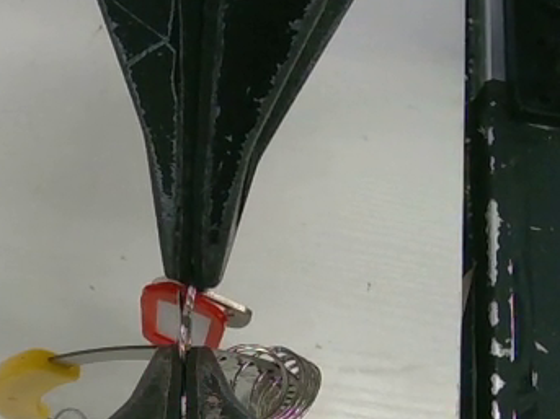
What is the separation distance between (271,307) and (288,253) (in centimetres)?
2.9

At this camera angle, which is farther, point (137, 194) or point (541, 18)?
point (541, 18)

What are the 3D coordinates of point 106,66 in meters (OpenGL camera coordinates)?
(-0.095, 0.079, -0.349)

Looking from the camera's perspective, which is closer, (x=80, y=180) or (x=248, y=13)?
(x=248, y=13)

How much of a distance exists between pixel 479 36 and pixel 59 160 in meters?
0.248

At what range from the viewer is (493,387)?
0.949 ft

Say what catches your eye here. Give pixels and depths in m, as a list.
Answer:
- yellow sleeve (25, 383): 0.157 m
- red-tagged key (211, 323): 0.146 m

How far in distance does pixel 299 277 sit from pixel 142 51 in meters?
0.216

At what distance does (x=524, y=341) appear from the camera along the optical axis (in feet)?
0.989

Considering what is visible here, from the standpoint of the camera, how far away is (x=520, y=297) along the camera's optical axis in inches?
12.29

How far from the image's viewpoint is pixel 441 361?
29.4cm

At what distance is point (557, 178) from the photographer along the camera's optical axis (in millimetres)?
347

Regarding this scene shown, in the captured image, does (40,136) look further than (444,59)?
No

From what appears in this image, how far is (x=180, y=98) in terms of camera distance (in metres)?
0.102

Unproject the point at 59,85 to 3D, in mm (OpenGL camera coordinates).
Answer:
(-119, 67, -339)

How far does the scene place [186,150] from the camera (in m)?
0.109

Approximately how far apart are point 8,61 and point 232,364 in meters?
0.263

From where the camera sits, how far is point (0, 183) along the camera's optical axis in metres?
0.305
